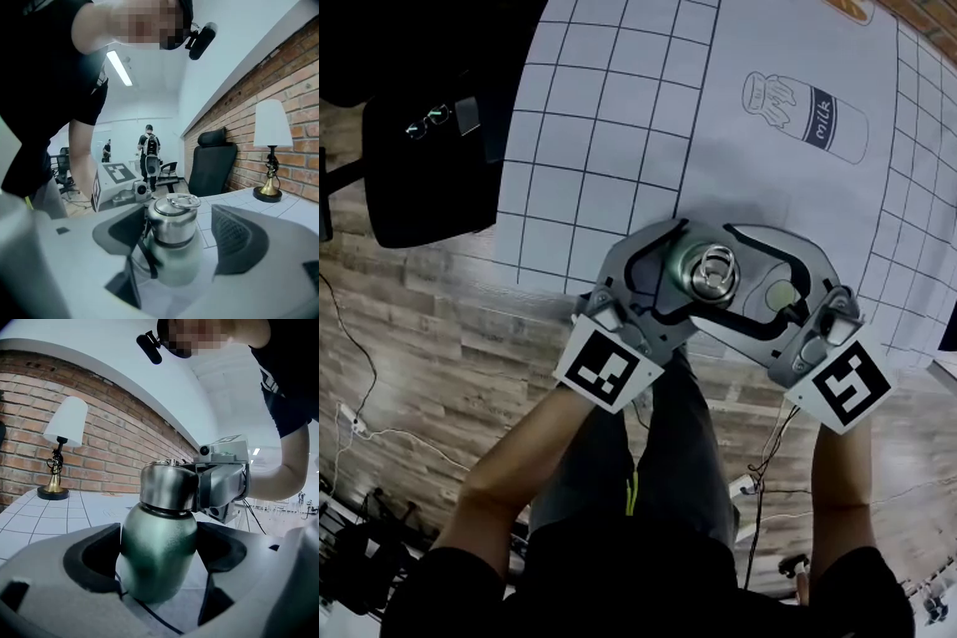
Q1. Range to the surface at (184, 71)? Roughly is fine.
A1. 1.6 m.

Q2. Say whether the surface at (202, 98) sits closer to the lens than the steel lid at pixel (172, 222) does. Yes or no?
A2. No.

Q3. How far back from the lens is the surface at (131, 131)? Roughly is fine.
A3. 3.1 m.

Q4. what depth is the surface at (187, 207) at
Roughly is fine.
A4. 0.1 m.

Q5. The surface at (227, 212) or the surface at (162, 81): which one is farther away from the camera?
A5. The surface at (162, 81).

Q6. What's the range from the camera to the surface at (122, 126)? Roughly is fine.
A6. 3.1 m.

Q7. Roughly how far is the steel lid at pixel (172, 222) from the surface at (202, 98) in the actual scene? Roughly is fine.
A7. 1.1 m.

